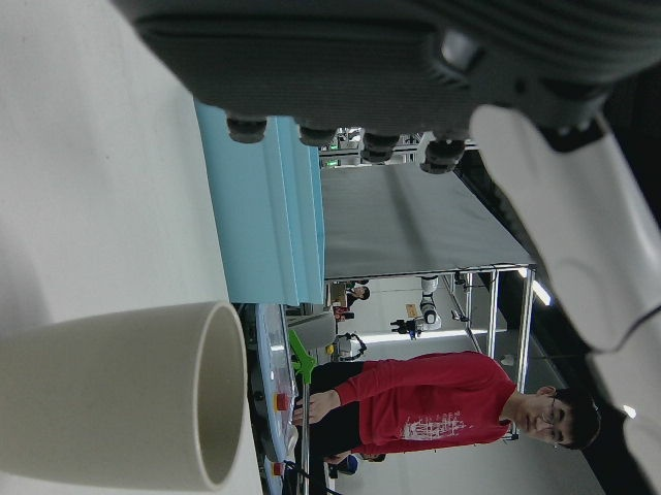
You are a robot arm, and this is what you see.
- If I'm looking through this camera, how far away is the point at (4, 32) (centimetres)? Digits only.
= 23.5
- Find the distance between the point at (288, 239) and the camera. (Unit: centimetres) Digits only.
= 59.2
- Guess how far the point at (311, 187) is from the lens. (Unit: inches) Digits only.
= 22.6
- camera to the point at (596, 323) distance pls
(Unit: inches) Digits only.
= 3.0
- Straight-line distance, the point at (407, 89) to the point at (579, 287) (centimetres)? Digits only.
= 4.4
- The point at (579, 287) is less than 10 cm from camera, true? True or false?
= true
